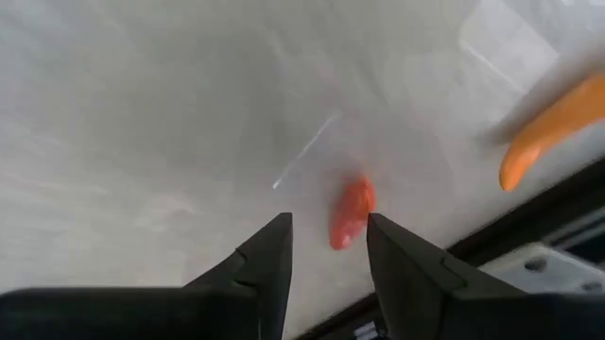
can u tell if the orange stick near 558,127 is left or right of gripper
right
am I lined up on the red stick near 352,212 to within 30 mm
yes
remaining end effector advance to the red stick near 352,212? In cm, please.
about 1.8 cm
